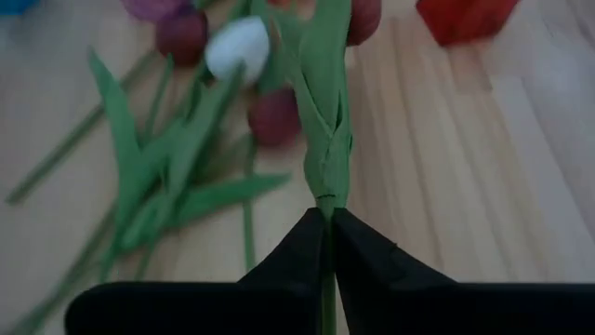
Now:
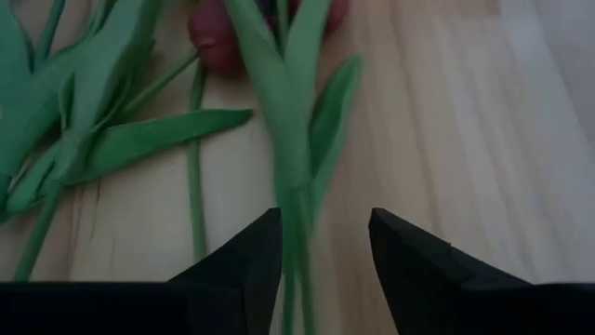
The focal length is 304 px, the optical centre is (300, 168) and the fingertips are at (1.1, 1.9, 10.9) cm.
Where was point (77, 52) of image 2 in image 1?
[171, 138]
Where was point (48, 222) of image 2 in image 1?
[149, 254]
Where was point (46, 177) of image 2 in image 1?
[149, 223]
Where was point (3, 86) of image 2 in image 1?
[122, 159]
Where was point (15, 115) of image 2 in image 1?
[130, 179]
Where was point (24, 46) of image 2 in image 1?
[137, 131]
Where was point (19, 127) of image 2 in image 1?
[132, 187]
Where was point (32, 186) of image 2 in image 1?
[137, 229]
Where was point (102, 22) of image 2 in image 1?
[188, 117]
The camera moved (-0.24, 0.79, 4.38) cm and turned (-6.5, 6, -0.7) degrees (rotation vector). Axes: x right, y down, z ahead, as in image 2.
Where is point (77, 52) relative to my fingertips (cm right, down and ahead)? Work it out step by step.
Match in image 1: (171, 138)
Lens distortion: small
Corrected for the turn = (171, 138) rotated by (6.5, -6, 0.7) degrees = (129, 98)
Shift in x = 129 − 77 = 52 px
Pixels from centre = 129 − 300 = -171 px
Depth = (focal length × move right − pixels from centre × move ahead) / shift = (304 × (-0.24) − (-171) × 4.38) / 52 = (-72.96 − (-748.98)) / 52 = 676.02 / 52 = 13.0 cm
Right of the camera ≈ -9.7 cm
Down from the camera ≈ -5.0 cm
Offset = (right, down, depth) − fingertips = (-9.7, -5.0, 13.0) − (1.1, 1.9, 10.9) = (-10.8, -6.9, 2.1) cm
Would closing now pinch that exact spot? no
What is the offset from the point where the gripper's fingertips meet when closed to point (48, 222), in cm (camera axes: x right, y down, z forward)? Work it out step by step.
Match in image 1: (149, 254)
Lens distortion: small
Corrected for the turn = (149, 254) rotated by (6.5, -6, 0.7) degrees = (111, 220)
Shift in x = 111 − 48 = 63 px
Pixels from centre = 111 − 300 = -189 px
Depth = (focal length × move right − pixels from centre × move ahead) / shift = (304 × (-0.24) − (-189) × 4.38) / 63 = (-72.96 − (-827.82)) / 63 = 754.86 / 63 = 12.0 cm
Right of the camera ≈ -10.1 cm
Down from the camera ≈ 2.2 cm
Offset = (right, down, depth) − fingertips = (-10.1, 2.2, 12.0) − (1.1, 1.9, 10.9) = (-11.2, 0.3, 1.1) cm
Would closing now pinch that exact spot? no
